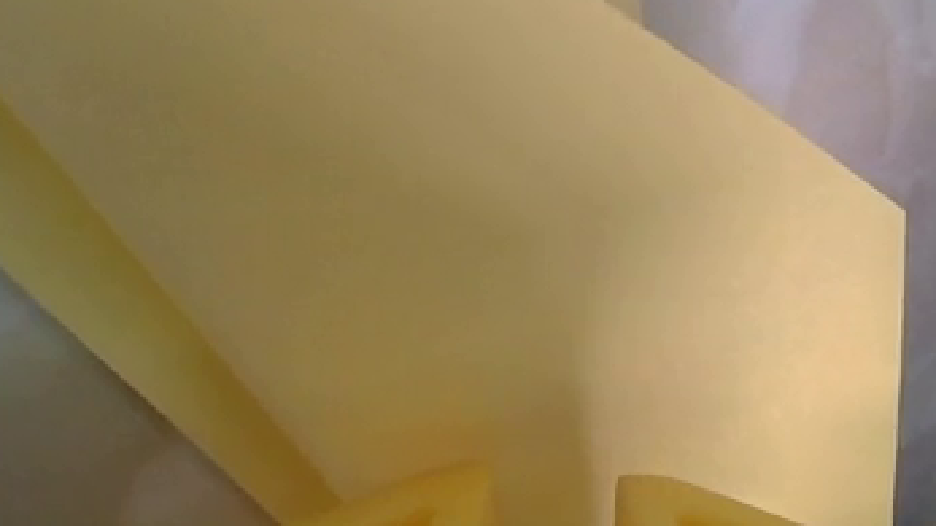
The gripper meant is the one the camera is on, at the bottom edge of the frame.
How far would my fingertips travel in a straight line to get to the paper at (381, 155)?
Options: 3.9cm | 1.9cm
3.9cm
